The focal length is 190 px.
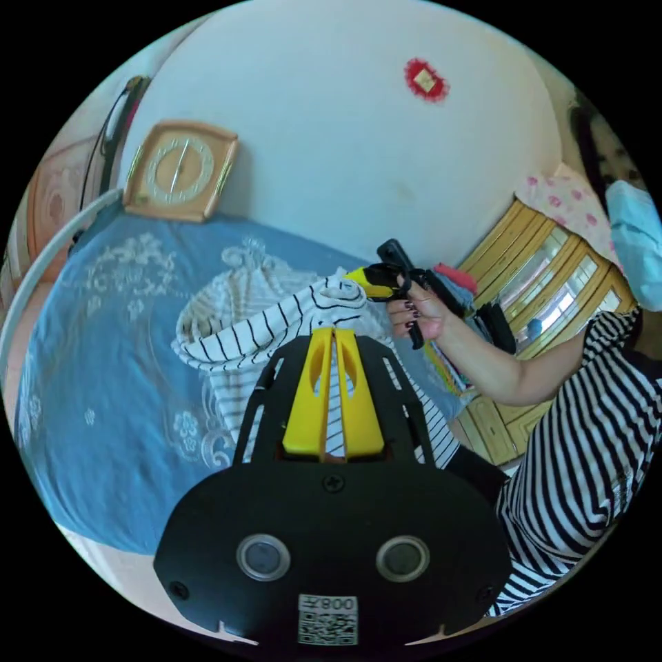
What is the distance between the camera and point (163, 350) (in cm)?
33.9

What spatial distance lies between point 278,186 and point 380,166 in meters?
0.651

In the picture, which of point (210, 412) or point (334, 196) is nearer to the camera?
point (210, 412)

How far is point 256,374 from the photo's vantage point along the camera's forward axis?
0.442 metres

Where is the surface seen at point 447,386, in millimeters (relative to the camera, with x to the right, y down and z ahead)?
(550, 250, 839)

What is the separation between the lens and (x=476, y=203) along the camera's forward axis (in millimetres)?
1327

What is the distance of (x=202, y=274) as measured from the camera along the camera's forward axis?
53.2 centimetres

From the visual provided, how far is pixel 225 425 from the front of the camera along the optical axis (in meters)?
0.331

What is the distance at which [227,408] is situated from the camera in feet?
1.162

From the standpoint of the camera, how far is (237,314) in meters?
0.508

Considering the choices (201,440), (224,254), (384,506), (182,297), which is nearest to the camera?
(384,506)

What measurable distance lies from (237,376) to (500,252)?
2701 millimetres

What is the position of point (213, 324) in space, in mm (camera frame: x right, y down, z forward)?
(-311, -29, 434)

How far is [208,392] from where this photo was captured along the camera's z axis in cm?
35.3

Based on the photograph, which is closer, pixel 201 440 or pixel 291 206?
pixel 201 440

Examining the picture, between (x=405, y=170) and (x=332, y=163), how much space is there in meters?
0.535

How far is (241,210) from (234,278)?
601 mm

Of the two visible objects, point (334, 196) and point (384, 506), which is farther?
point (334, 196)

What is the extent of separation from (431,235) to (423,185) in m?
0.558

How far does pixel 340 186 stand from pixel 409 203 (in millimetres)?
592

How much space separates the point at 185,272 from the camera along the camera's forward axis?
19.47 inches

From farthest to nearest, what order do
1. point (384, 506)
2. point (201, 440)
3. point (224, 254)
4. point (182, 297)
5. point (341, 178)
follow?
point (341, 178) → point (224, 254) → point (182, 297) → point (201, 440) → point (384, 506)

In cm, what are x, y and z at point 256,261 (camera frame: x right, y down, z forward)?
(-32.5, -30.2, 71.8)
